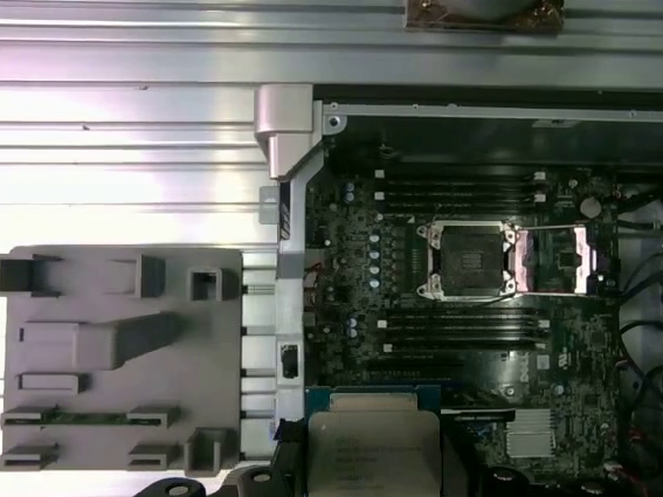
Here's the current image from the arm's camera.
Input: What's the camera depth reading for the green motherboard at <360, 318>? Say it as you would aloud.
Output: Forty-three centimetres
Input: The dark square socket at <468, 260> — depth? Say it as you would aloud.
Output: Forty-three centimetres
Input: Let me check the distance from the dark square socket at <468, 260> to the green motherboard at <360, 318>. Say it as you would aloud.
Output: Eleven centimetres
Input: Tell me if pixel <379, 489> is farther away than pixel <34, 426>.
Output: Nope
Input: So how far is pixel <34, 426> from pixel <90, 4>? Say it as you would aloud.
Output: Forty-one centimetres
